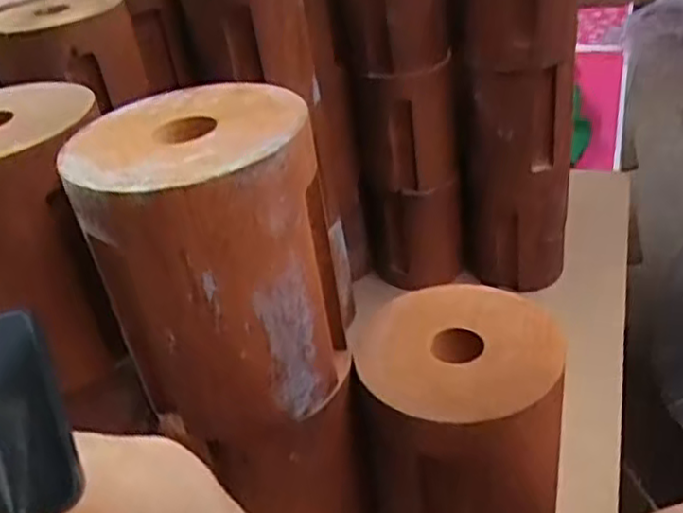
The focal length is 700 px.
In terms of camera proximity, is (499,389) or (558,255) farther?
(558,255)

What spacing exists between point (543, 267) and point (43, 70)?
0.415m

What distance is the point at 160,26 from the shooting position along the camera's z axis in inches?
17.96

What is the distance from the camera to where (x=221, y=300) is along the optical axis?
8.31 inches

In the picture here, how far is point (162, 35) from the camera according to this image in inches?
18.08

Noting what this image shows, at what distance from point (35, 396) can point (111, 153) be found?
124 mm

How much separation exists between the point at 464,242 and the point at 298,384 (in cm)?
37.2

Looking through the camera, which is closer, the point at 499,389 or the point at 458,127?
the point at 499,389

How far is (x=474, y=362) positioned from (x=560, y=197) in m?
0.344

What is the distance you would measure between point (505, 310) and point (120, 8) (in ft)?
0.895

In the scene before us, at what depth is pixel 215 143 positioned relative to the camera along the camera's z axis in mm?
210

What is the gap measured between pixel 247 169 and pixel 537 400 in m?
0.130

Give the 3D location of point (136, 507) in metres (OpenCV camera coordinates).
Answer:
(-0.037, 0.045, 0.126)

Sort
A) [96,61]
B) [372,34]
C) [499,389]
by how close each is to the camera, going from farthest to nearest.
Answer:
[372,34]
[96,61]
[499,389]

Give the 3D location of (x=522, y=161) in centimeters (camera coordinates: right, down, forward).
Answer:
(13.8, -7.2, 53.3)

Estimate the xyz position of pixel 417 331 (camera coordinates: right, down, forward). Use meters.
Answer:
(0.031, 0.030, 0.282)

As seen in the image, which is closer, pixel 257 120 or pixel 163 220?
pixel 163 220

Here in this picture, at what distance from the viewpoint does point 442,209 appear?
573 millimetres

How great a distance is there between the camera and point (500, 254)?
0.592m

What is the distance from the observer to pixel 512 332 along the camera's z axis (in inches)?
10.76

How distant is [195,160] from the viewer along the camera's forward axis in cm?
20.1

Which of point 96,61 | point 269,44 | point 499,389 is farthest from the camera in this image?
point 269,44

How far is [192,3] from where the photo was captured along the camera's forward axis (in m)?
0.441
